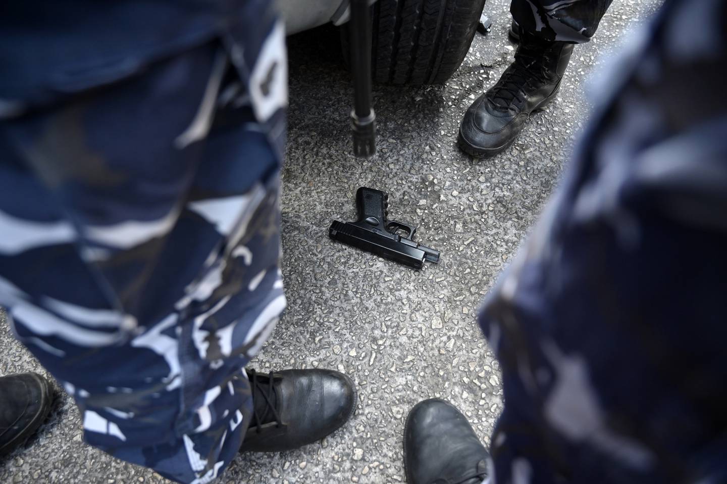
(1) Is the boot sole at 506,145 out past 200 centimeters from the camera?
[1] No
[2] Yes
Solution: 1
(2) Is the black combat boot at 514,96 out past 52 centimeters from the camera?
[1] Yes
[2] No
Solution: 1
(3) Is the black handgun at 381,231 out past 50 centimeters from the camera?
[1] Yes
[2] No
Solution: 1
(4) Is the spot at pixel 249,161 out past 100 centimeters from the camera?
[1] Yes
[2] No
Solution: 2
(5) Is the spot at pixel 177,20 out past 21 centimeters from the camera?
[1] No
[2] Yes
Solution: 2
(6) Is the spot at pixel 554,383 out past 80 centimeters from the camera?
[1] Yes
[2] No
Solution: 2
